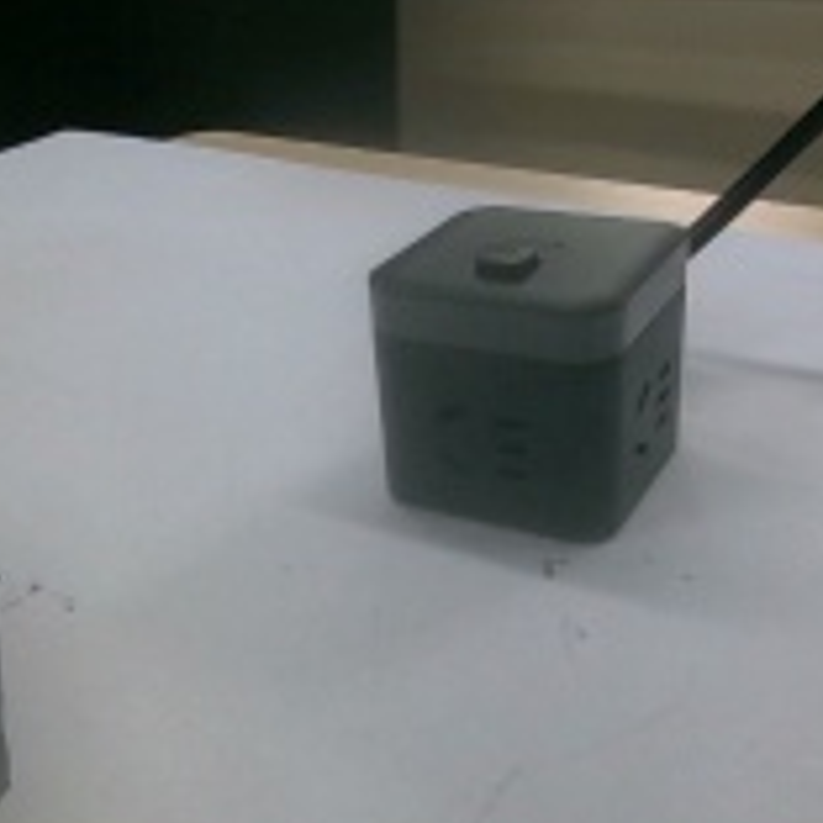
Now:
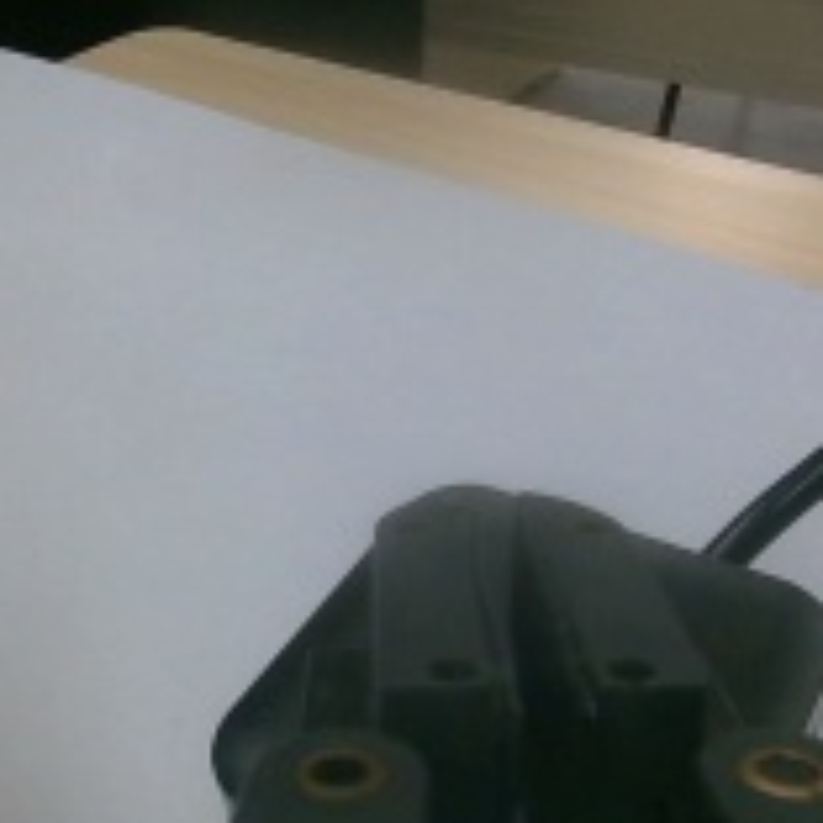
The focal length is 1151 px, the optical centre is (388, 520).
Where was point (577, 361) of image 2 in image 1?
hidden
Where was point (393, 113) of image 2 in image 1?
[399, 168]
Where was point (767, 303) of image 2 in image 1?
hidden
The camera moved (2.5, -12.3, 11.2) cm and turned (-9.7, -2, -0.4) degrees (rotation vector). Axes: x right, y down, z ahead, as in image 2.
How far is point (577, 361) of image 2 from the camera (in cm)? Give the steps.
Same point in image 1: hidden, so can't triangulate
Estimated depth ≈ 27.8 cm
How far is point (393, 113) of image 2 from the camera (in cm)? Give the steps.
Same point in image 1: (399, 168)
Lens distortion: small
Corrected for the turn = (399, 168) rotated by (9.7, 2, 0.4) degrees = (445, -59)
Shift in y = -59 − 113 = -172 px
Pixels from centre = -59 − 520 = -579 px
Depth = (focal length × move down − pixels from centre × move ahead) / shift = (1151 × (-12.3) − (-579) × 11.2) / (-172) = (-14157.3 − (-6484.8)) / (-172) = -7672.5 / (-172) = 44.6 cm
